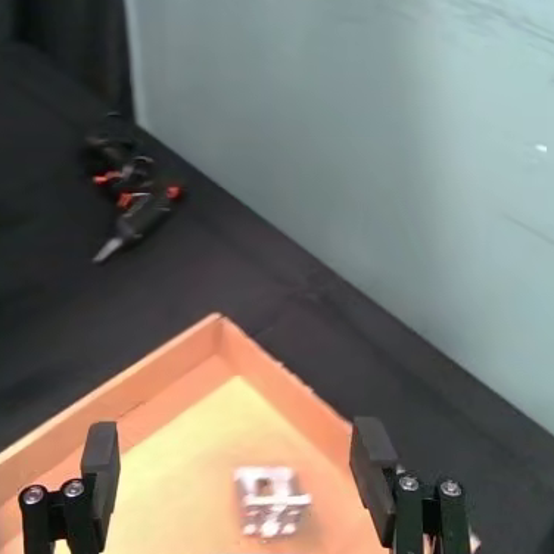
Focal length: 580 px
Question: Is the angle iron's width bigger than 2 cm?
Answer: Yes

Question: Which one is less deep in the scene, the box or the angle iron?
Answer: angle iron

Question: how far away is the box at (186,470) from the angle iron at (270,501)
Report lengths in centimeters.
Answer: 6.8

